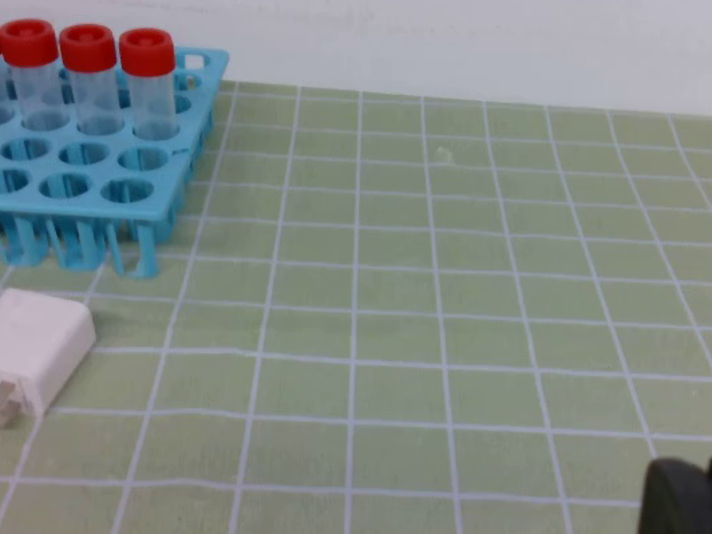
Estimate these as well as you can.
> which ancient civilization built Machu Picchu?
The Inca
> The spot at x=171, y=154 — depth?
19.2 inches.
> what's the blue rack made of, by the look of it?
It looks like molded plastic.
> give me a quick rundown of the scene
A green surface with a pale grid takes up most of the view and is largely empty. On the left there's a blue rack holding clear tubes with red caps, with a white blocky object below it, partly cut off. A dark, blurry shape pokes in at the bottom right corner, and the background at the top is plain and pale.
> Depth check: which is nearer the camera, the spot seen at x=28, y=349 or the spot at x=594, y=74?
The spot seen at x=28, y=349.
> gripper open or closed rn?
Can't tell from this view
